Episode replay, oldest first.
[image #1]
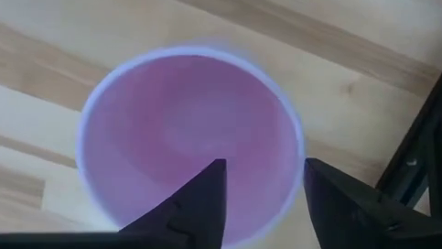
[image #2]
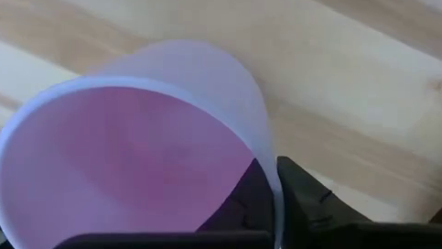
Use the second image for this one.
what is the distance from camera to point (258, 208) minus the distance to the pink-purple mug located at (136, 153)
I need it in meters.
-0.086 m
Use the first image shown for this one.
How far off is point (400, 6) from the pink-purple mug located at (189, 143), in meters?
0.153 m
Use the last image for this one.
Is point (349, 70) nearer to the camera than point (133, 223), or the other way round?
Point (133, 223)
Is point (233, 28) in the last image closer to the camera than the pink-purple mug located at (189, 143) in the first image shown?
Yes
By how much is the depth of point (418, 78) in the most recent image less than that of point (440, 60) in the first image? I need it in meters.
0.029 m
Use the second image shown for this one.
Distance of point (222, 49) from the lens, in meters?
0.161 m
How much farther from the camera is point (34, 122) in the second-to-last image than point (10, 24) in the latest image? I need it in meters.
0.032 m
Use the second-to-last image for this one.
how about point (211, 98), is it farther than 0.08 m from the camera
Yes
